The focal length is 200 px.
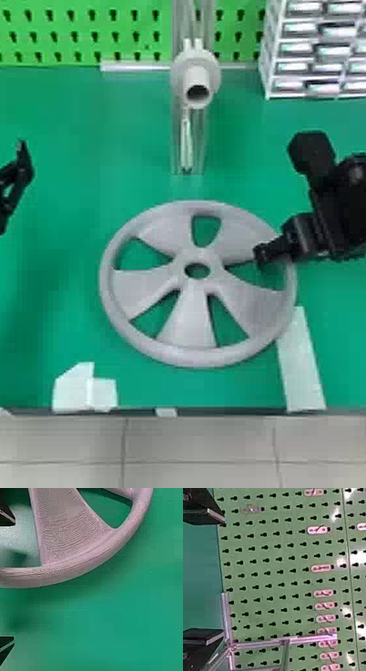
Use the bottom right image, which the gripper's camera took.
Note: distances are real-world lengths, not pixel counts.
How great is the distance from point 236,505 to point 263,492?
4.61 inches

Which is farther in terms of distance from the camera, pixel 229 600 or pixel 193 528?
pixel 229 600

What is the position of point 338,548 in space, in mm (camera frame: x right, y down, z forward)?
(251, -123, 744)

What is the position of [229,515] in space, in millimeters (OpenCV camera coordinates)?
(-166, -244, 786)

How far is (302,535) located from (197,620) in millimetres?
460

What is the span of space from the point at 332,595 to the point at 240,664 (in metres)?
0.446

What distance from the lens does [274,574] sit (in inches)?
30.48

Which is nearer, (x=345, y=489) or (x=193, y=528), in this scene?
(x=193, y=528)

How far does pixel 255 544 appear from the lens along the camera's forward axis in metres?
0.779

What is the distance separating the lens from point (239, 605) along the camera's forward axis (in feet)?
2.603

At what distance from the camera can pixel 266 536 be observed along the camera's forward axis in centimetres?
77.2

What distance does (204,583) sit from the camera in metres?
0.674

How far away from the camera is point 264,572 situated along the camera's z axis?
77.8 centimetres

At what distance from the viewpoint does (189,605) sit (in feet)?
1.915

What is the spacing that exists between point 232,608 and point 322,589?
356 millimetres

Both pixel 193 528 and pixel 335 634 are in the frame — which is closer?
pixel 193 528

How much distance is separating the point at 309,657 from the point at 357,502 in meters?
0.648

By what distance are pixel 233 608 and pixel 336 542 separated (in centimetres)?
47.6

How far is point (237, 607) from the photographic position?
79.4 centimetres

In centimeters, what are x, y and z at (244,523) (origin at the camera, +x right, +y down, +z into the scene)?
(-11.1, -21.3, 78.1)

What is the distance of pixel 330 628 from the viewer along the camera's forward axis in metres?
0.755
